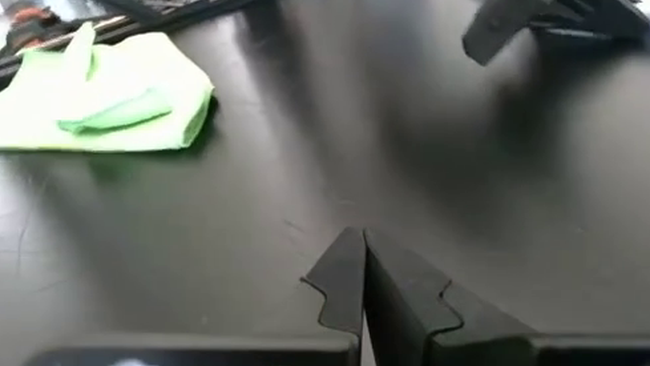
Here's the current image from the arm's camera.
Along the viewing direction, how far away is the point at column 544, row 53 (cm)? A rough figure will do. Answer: 29 cm
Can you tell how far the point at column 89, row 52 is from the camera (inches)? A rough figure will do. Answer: 17 in
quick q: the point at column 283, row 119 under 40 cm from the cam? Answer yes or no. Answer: Yes
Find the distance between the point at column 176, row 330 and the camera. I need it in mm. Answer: 182 mm
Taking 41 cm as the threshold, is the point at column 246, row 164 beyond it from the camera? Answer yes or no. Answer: No
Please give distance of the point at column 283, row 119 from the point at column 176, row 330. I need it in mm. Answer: 158 mm
